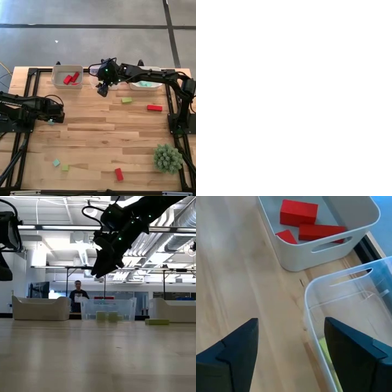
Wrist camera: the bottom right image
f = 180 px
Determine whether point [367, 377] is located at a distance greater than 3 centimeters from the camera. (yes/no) Yes
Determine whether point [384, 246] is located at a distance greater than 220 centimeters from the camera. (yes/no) No
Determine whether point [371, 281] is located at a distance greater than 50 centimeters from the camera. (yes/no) No
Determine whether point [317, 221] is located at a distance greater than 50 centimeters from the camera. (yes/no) No
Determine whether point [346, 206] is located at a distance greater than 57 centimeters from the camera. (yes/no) No
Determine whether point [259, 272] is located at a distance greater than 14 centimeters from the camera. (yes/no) Yes
